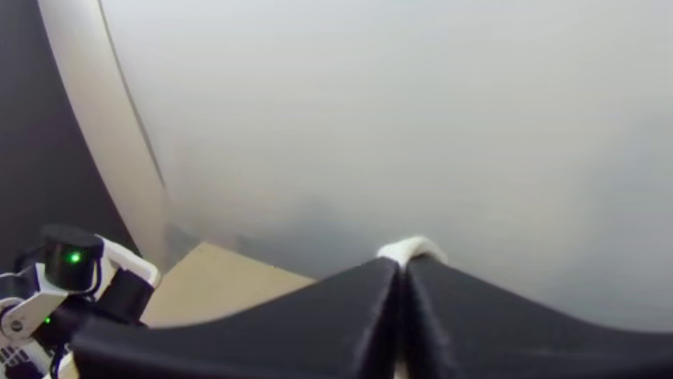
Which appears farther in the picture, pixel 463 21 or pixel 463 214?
pixel 463 214

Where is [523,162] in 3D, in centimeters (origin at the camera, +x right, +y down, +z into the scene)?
(25.7, -3.4, 60.9)

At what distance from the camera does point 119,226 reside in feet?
5.968

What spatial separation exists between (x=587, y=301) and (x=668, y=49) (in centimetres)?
43.0

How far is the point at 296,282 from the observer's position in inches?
32.80

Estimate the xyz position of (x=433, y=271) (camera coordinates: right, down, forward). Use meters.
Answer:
(0.017, 0.015, 0.083)

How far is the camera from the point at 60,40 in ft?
4.436

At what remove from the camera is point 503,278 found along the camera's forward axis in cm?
74.6

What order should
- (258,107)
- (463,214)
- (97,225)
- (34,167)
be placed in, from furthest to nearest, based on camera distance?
(97,225), (34,167), (258,107), (463,214)

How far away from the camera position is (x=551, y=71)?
20.35 inches

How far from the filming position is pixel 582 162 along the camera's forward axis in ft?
1.819

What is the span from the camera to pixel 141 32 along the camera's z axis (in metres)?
1.000

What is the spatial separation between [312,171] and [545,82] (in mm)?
473

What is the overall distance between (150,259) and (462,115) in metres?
1.560

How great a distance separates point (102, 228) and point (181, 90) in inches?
40.96

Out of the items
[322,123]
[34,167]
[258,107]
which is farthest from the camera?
[34,167]

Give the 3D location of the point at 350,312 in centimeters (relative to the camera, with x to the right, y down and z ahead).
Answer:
(0.2, 1.7, 6.4)

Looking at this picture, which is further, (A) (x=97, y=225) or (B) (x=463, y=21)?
(A) (x=97, y=225)

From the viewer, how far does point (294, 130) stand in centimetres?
84.7

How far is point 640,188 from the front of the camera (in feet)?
1.705

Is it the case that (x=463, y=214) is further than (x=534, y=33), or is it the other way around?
(x=463, y=214)

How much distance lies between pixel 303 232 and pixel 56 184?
116.9cm

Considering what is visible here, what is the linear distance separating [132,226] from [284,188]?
3.509 feet
